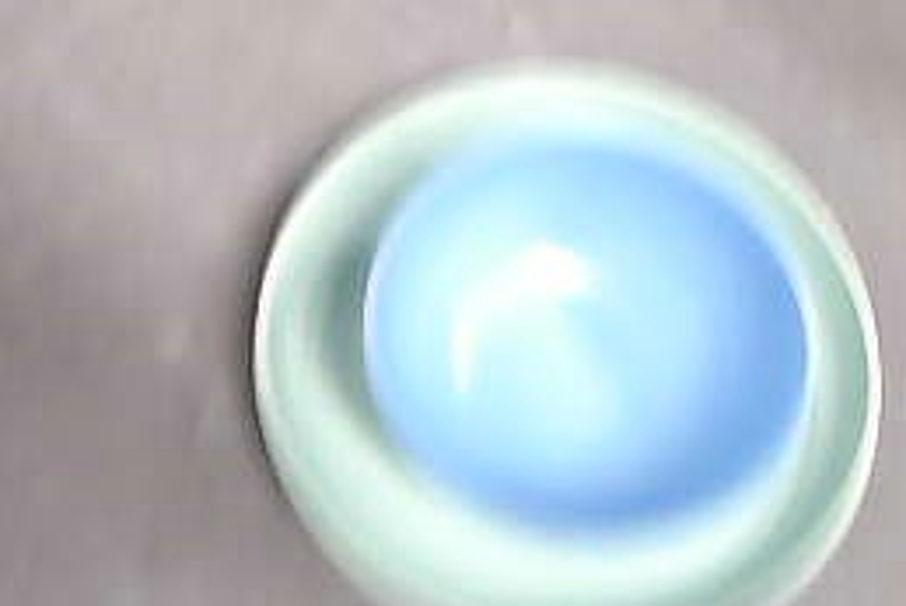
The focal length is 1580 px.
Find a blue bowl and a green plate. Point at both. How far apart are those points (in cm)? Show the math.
Blue bowl: at (585, 327), depth: about 52.8 cm
Green plate: at (540, 600), depth: about 48.9 cm
Gap in the image plane: about 8.6 cm
Depth gap = 52.8 - 48.9 = 3.9 cm
Distance = sqrt(gap in the image plane^2 + depth gap^2) = sqrt(8.6^2 + 3.9^2) = 9.4 cm
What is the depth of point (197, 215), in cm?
53.3
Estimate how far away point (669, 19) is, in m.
0.583
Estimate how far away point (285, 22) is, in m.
0.564
